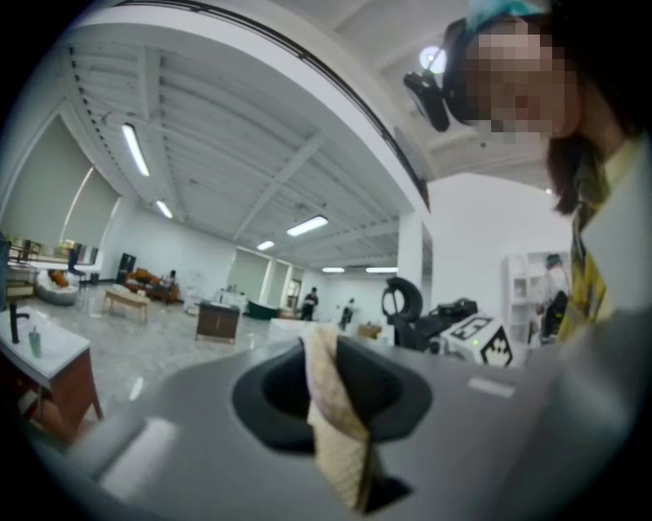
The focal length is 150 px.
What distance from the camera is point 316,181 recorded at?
205.7 centimetres

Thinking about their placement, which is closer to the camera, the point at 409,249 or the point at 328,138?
the point at 328,138

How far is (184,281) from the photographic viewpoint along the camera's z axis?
361.8 cm

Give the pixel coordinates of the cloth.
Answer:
(330, 417)

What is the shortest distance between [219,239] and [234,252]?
0.67 m

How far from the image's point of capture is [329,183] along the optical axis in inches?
80.90

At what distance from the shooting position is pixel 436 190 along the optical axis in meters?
2.59

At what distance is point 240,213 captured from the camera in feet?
10.94

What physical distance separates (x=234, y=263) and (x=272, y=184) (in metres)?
3.63

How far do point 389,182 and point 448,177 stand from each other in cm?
228.4

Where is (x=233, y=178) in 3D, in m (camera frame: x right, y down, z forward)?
(-1.541, -1.366, 2.134)

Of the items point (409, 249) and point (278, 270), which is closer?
point (409, 249)

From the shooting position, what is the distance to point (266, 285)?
5136mm

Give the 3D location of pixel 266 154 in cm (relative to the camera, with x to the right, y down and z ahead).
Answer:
(-76.1, -134.8, 163.1)

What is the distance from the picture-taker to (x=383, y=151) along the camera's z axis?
1.34 metres

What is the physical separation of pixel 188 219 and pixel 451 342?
5931mm

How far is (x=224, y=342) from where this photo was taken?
8.340 feet

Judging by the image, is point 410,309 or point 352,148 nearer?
point 410,309
